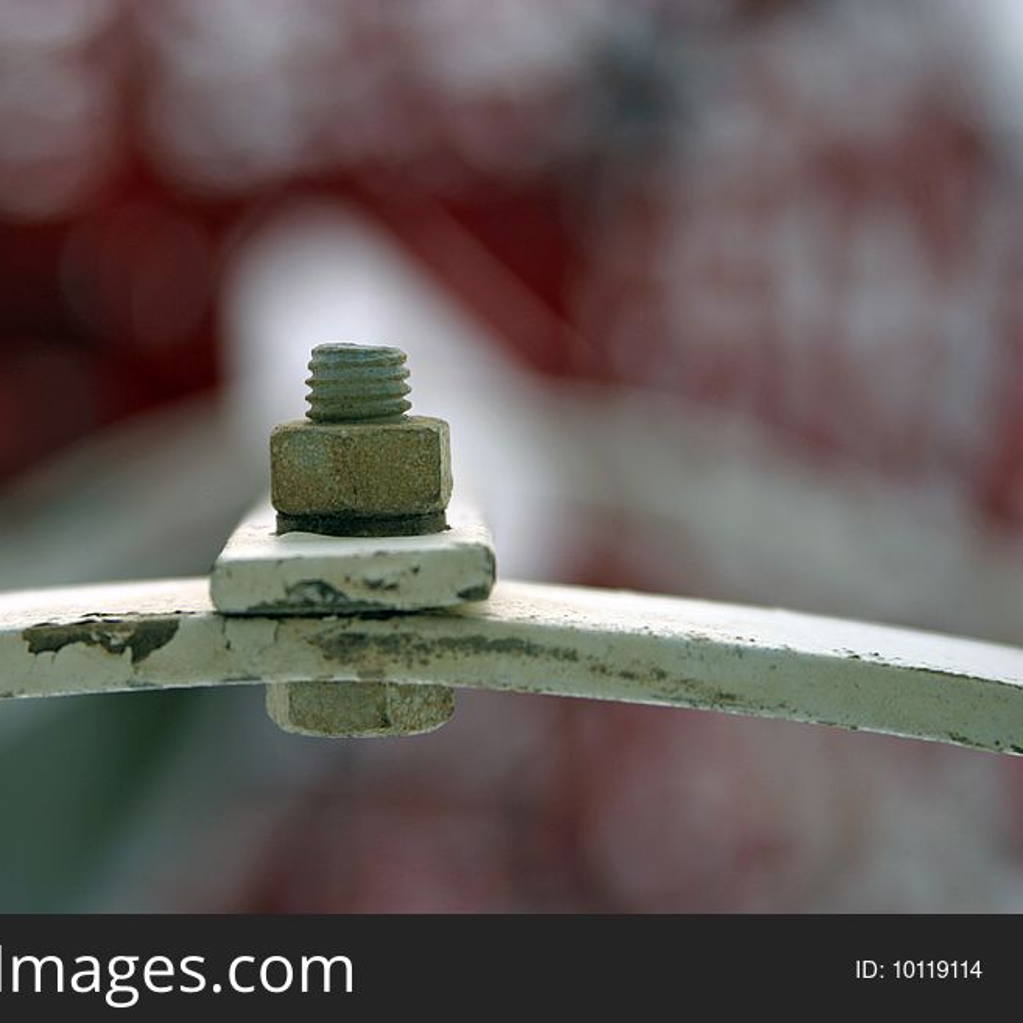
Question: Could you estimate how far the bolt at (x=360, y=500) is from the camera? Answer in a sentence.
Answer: It's roughly 18 cm from the lens.

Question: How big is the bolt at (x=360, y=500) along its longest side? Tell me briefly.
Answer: close to 3 cm

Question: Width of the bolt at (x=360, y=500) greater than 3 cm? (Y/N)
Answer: N

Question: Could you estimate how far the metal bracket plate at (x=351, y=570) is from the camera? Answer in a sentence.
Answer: The depth is 17 cm.

